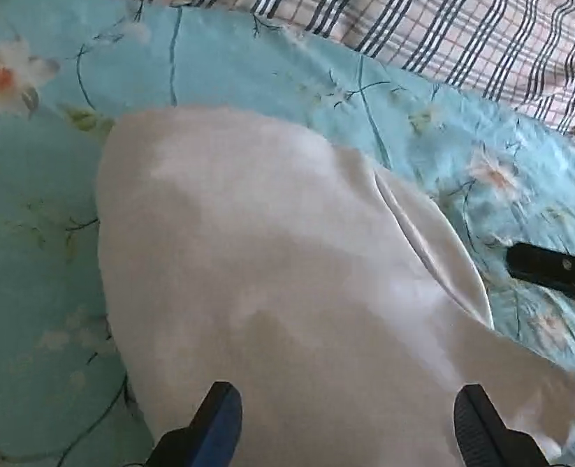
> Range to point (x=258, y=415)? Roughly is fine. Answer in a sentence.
Measured from the camera, point (x=258, y=415) is 6 inches away.
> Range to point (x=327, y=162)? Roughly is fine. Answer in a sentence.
Measured from the camera, point (x=327, y=162) is 12 inches away.
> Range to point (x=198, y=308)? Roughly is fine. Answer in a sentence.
Measured from the camera, point (x=198, y=308) is 7 inches away.
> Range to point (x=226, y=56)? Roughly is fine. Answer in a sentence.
Measured from the camera, point (x=226, y=56) is 17 inches away.
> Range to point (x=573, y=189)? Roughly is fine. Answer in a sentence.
Measured from the camera, point (x=573, y=189) is 25 inches away.
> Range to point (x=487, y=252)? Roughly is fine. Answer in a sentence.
Measured from the camera, point (x=487, y=252) is 16 inches away.
